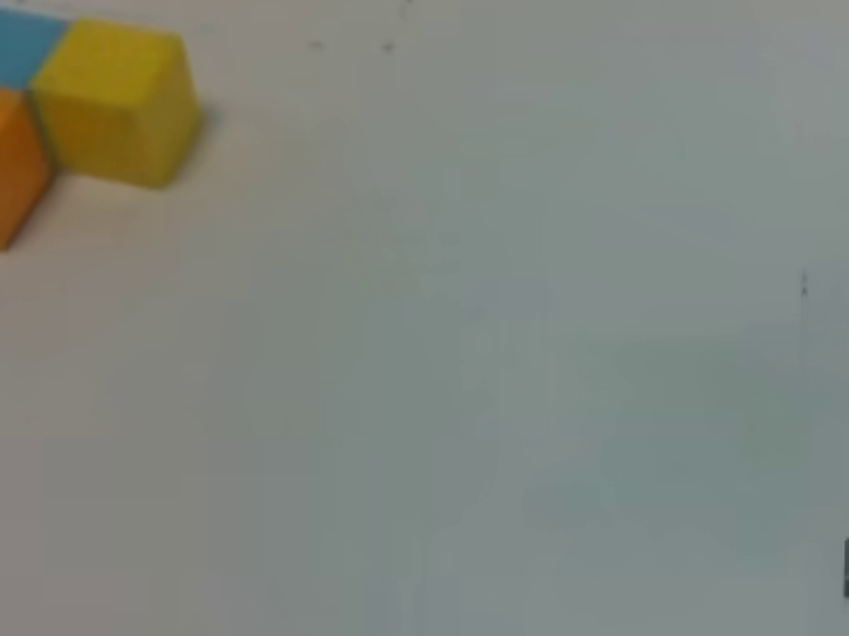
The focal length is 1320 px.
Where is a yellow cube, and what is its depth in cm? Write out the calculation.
Location: (113, 87)
Edge pixels: (31, 86), (201, 118)
Apparent size = sqrt((201 - 31)^2 + (118 - 86)^2) = 173 px
True size: about 6.4 cm
Depth = focal length * true size / apparent size = 1320 * 6.4 / 173 = 48.8 cm
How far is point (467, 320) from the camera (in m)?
0.477
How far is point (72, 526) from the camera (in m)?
0.413
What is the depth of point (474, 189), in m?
0.518
